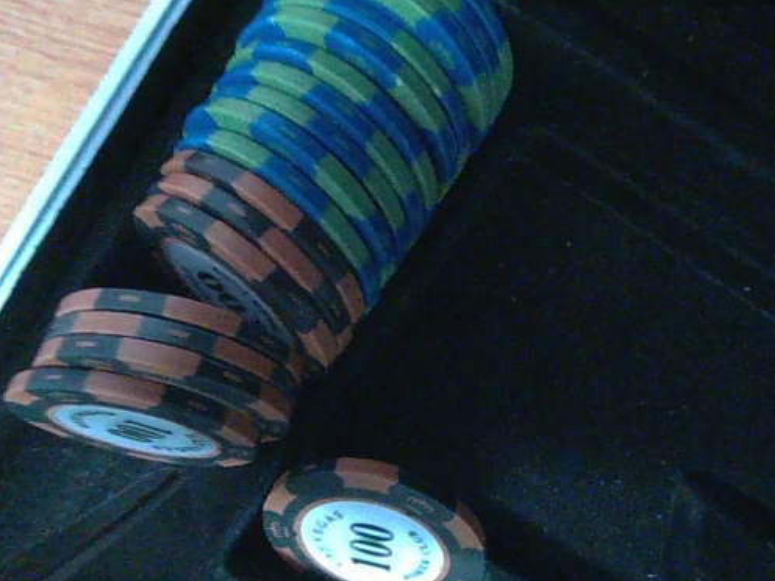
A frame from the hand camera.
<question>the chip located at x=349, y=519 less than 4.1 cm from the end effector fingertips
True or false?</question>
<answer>true</answer>
